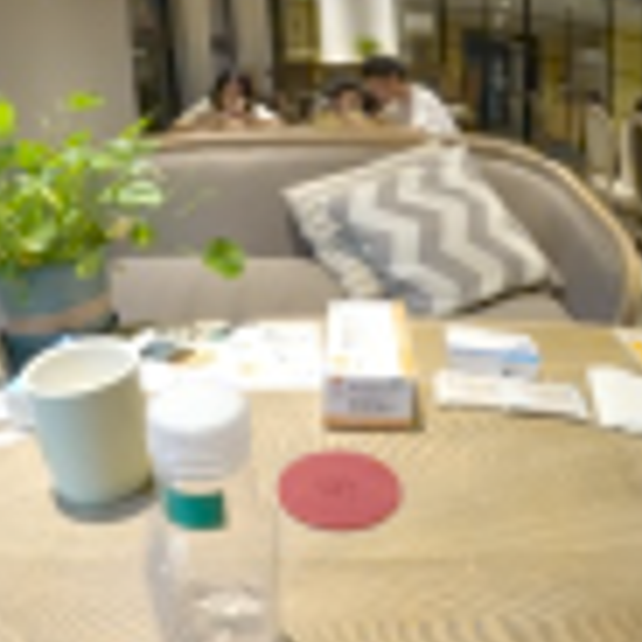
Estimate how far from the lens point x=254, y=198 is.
About 1.578 m
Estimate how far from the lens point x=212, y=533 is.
About 0.228 m
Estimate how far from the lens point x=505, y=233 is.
About 1.349 m
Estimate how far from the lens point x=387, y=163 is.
About 1.496 m
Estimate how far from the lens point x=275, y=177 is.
About 1.567 m
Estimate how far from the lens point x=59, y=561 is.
About 0.351 m
